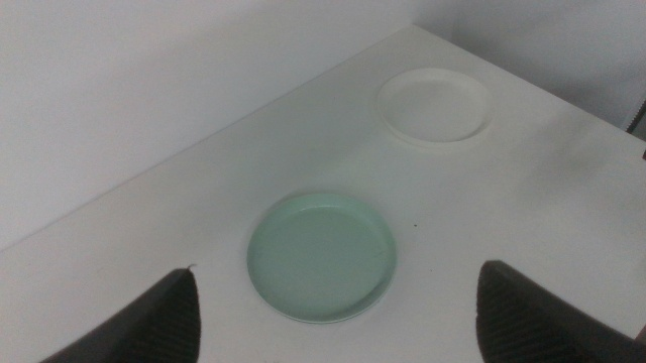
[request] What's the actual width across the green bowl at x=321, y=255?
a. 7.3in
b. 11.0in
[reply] a. 7.3in
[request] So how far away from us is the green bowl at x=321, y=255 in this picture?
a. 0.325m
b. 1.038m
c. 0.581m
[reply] c. 0.581m
